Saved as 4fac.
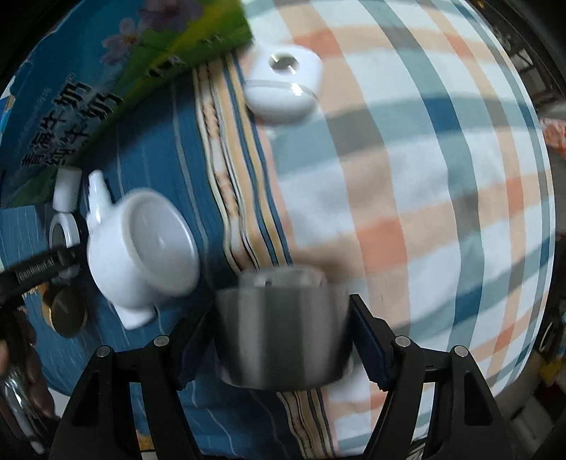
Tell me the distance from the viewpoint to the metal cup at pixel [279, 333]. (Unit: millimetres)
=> 73 mm
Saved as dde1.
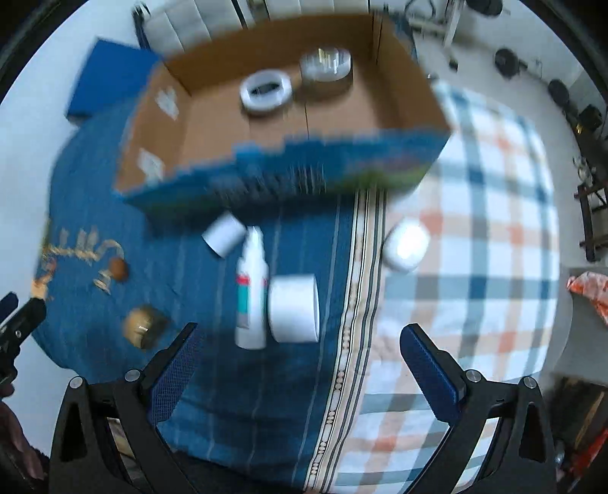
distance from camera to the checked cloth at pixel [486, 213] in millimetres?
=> 211 mm
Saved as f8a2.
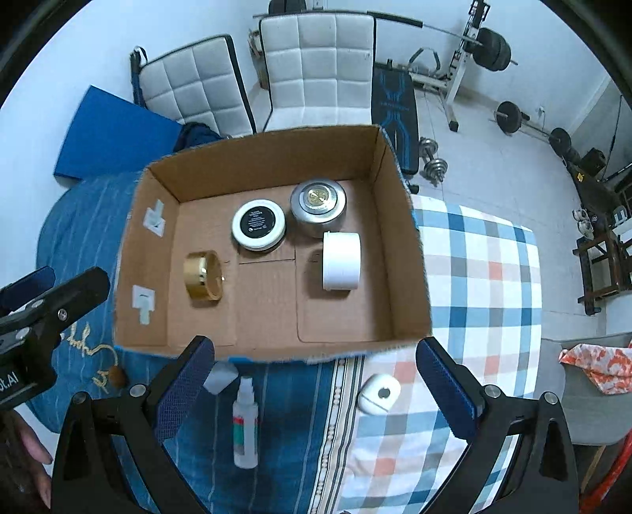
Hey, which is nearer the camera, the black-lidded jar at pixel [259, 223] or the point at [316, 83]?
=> The black-lidded jar at pixel [259, 223]
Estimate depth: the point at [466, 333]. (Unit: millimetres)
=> 265 mm
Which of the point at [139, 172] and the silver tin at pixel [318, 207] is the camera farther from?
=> The point at [139, 172]
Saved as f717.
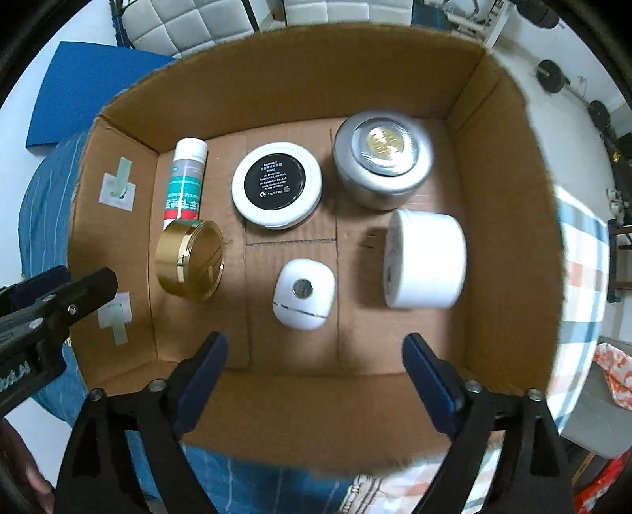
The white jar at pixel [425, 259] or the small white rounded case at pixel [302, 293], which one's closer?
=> The white jar
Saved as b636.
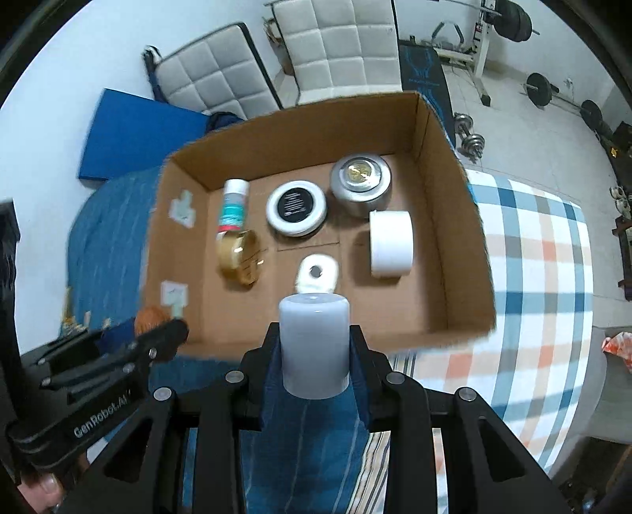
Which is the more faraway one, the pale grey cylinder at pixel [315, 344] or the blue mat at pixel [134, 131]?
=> The blue mat
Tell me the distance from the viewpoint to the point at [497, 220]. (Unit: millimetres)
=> 232 mm
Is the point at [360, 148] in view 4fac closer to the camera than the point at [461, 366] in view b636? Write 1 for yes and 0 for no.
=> 1
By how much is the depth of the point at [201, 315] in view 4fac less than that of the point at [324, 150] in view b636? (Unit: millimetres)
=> 182 mm
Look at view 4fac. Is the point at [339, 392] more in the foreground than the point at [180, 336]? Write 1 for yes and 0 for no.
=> 0
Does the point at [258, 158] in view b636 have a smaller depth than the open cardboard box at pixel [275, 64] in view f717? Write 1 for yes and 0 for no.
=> 0
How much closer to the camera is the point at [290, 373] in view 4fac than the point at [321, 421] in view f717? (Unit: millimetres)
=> 52 mm
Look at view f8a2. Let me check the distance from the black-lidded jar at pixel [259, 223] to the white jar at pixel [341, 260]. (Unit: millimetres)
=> 120 mm
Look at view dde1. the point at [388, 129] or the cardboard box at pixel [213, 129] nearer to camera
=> The point at [388, 129]
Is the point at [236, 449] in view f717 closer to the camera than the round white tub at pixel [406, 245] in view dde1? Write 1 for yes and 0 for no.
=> 1
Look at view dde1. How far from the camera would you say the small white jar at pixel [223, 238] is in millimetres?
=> 239 mm
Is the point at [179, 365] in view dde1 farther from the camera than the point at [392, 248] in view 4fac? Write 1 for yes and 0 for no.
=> 0
